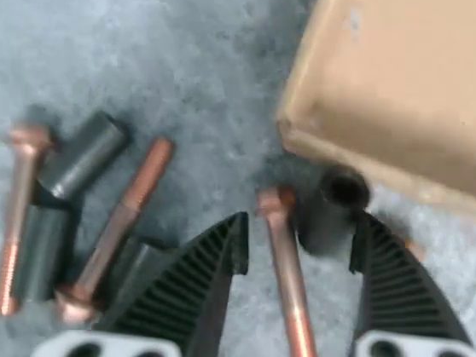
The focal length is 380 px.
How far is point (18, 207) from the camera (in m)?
0.15
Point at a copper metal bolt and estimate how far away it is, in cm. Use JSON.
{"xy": [74, 301], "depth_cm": 13.9}
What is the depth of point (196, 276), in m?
0.09
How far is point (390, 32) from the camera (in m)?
0.16
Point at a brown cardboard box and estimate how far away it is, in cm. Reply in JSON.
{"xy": [414, 89], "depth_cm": 15.7}
